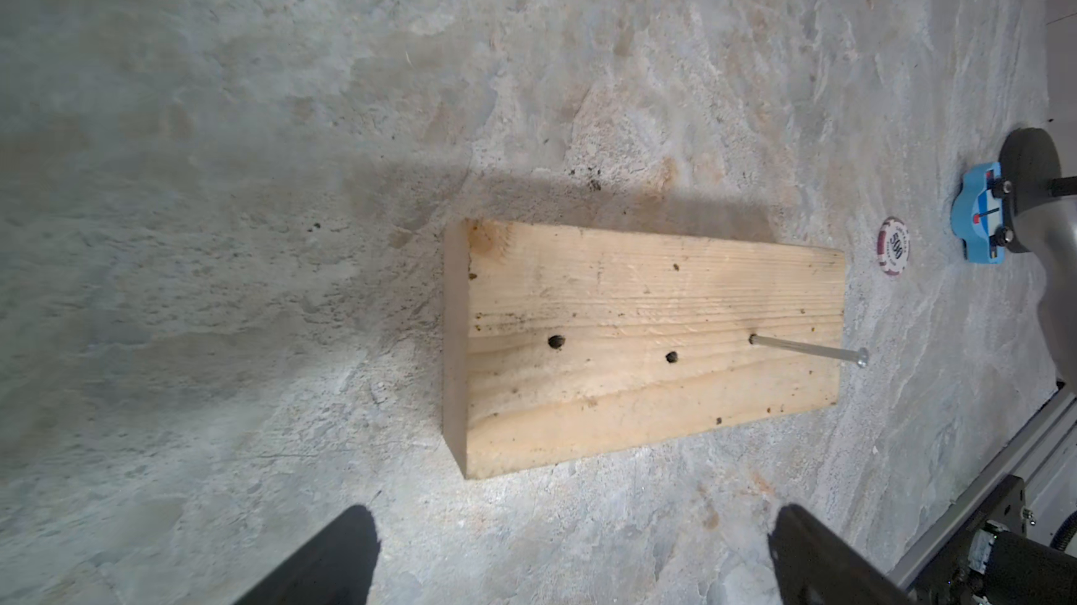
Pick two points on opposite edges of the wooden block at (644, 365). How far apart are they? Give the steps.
Physical size ≈ 7.5 cm
Edges: (644, 234), (644, 444)
Size in the image = 444 − 234 = 210 px
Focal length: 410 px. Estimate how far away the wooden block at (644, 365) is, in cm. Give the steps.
Distance = focal length × physical size ÷ size in the image = 410 × 7.5 ÷ 210 = 14.6 cm
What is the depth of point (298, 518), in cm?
14.1
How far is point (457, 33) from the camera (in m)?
0.159
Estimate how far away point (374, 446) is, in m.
0.151
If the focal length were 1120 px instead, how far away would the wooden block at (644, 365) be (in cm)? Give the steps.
Distance = focal length × physical size ÷ size in the image = 1120 × 7.5 ÷ 210 = 40.0 cm
